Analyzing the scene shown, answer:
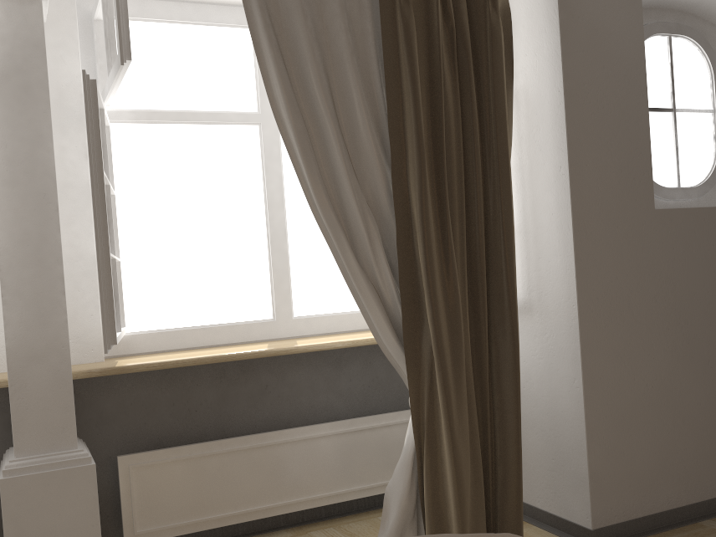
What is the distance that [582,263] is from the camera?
9.13 ft

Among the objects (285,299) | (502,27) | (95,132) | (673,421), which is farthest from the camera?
(285,299)

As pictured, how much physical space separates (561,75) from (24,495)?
238 cm

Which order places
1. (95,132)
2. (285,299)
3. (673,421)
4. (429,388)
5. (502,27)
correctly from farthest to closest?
(285,299) → (673,421) → (502,27) → (429,388) → (95,132)

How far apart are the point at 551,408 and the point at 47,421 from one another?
1876 mm

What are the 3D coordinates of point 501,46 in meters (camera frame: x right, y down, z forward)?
(0.52, -0.81, 2.76)

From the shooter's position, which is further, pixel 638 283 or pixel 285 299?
pixel 285 299

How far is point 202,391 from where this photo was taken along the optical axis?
3067 mm

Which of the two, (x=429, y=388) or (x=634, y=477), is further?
(x=634, y=477)

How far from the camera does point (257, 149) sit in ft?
11.1

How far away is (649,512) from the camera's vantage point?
2.88 metres

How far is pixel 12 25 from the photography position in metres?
2.48

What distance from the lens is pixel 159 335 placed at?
311cm

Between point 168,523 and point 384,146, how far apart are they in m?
1.68

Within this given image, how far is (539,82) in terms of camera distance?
2889mm

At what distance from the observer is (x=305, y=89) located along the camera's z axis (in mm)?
2559

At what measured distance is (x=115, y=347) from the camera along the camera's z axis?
9.94ft

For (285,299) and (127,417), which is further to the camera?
(285,299)

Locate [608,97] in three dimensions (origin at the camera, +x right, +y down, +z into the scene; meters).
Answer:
(0.95, -0.65, 2.86)

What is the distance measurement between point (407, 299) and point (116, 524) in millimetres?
1488

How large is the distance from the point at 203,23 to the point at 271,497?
2.05 meters

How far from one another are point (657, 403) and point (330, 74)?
69.9 inches

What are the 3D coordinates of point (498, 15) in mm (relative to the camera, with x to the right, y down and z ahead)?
(513, -927, 2761)
